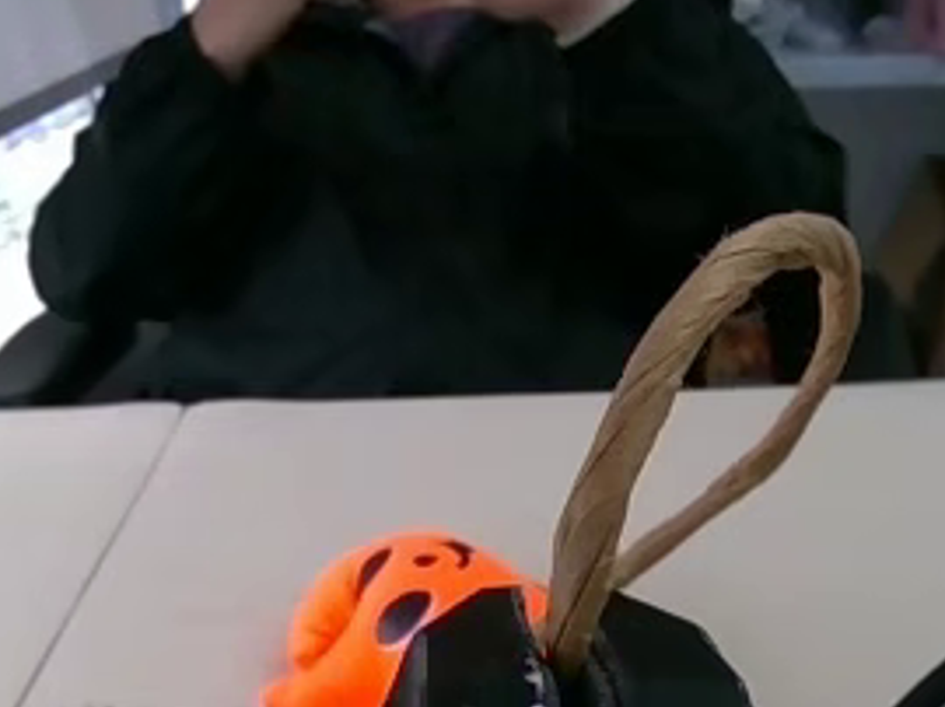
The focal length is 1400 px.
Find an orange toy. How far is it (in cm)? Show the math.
Pixel: (379, 596)
Endpoints: (264, 697), (492, 559)
Span in the image = sqrt((492 - 264)^2 + (697 - 559)^2) = 267 px
True span ≈ 8.4 cm
Depth = focal length * true span / span in the image = 1400 * 8.4 / 267 = 44.0 cm
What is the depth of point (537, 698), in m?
0.08
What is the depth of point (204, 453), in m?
0.64
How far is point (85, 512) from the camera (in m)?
0.59
